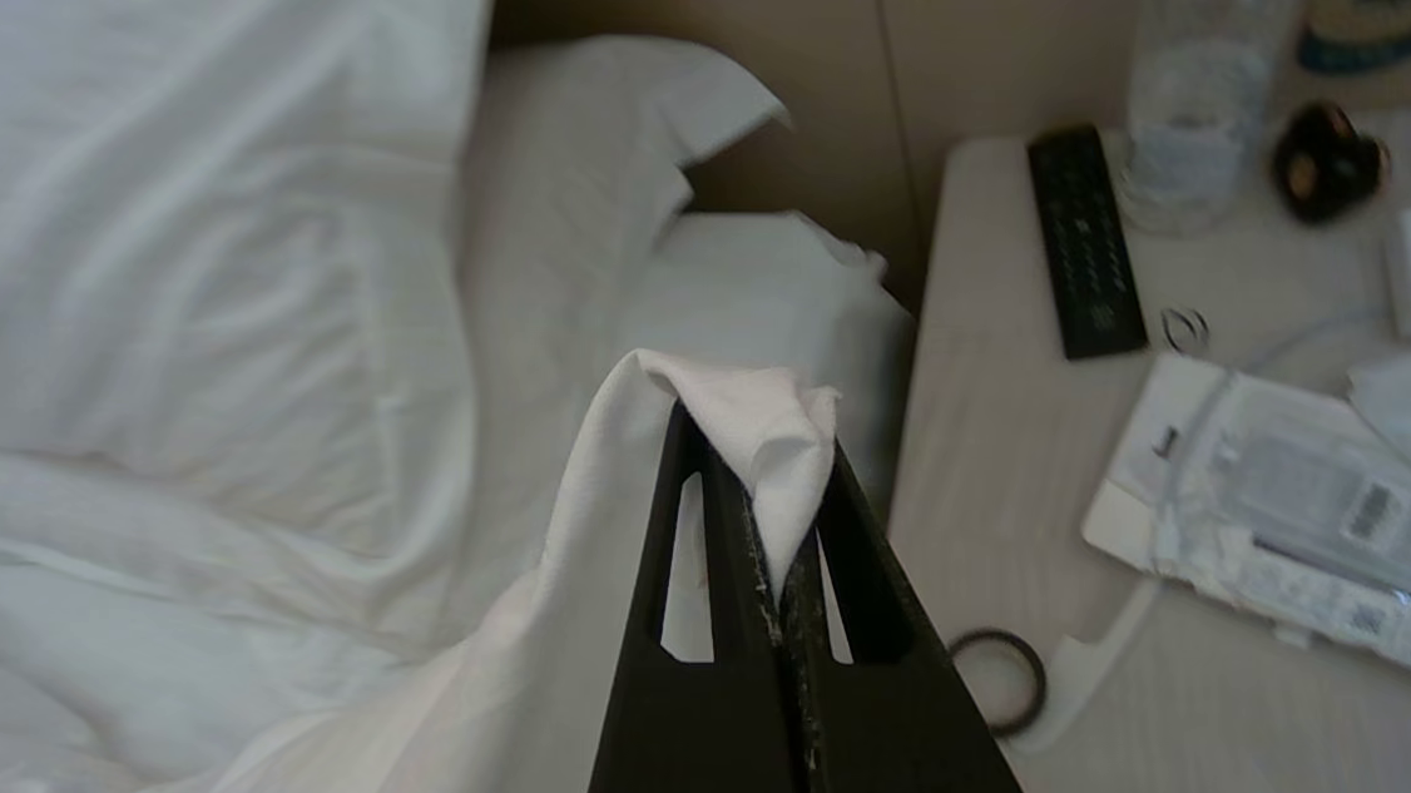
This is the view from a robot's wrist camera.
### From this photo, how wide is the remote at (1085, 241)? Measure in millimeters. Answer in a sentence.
The remote at (1085, 241) measures 50 mm across.

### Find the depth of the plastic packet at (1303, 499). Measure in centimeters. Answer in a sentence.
The distance from the camera to the plastic packet at (1303, 499) is 42.3 cm.

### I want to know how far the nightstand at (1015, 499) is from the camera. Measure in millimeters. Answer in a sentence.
From the lens, the nightstand at (1015, 499) is about 490 mm away.

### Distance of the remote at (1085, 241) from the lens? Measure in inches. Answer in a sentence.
From where the picture was taken, the remote at (1085, 241) is about 21.3 in away.

